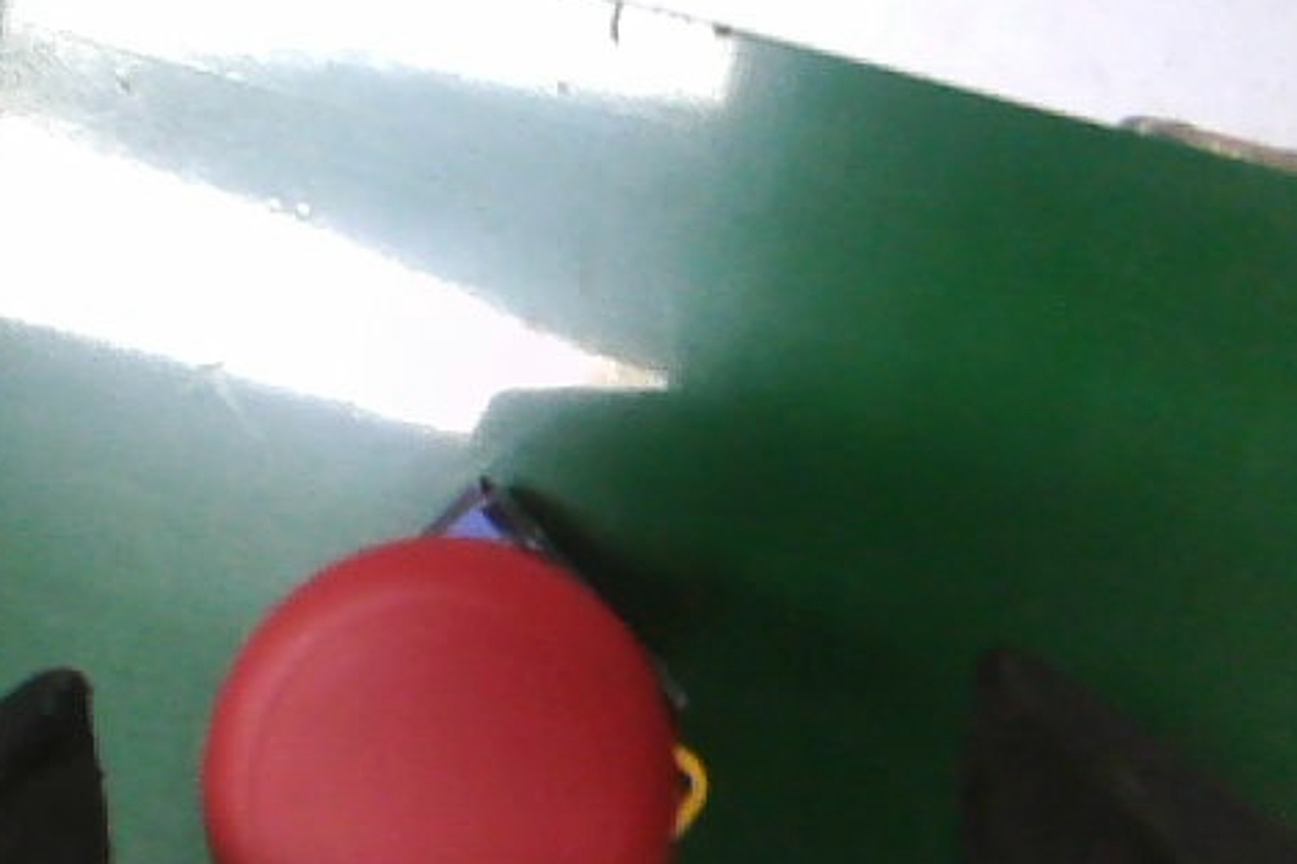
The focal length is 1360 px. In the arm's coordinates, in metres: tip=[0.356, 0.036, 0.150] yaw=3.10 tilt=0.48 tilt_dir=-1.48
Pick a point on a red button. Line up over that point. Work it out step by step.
Red button: pixel (440, 771)
Going straight down, the gripper lands at: (561, 769)
Gap right in the image ≈ -0.007 m
Gap up in the image ≈ 0.004 m
Image right, in the arm's axes = (cos(yaw), sin(yaw)) = (cos(3.10), sin(3.10)) = (-0.999, 0.042)
Image up, in the arm's axes = (-sin(yaw), cos(yaw)) = (-0.042, -0.999)
Move = gap right · image right + gap up · image up = -0.007 · (-0.999, 0.042) + 0.004 · (-0.042, -0.999) = (0.007, -0.004) m
Goal = tip + move = (0.356, 0.036) + (0.007, -0.004) = (0.363, 0.032) m
Distance to move = √(0.007² + (-0.004)²) = 0.008 m
Already lined up (within 0.02 m)? 0.008 < 0.02, so yes
